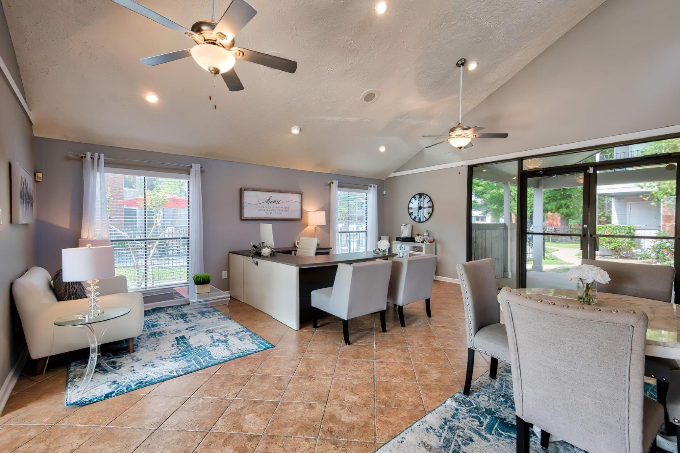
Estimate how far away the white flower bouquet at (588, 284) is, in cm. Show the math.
Opposite edges: (568, 278), (610, 278)
True size: about 25.2 cm
Size in pixels = 610 - 568 = 42 px
Focal length: about 280 px
Distance from the camera = focal length * true size / size in pixels = 280 * 25.2 / 42 = 168.0 cm
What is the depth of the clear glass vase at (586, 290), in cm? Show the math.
Opposite edges: (580, 278), (580, 303)
True size: about 14.9 cm
Size in pixels = 303 - 278 = 25 px
Distance from the camera = focal length * true size / size in pixels = 280 * 14.9 / 25 = 166.9 cm
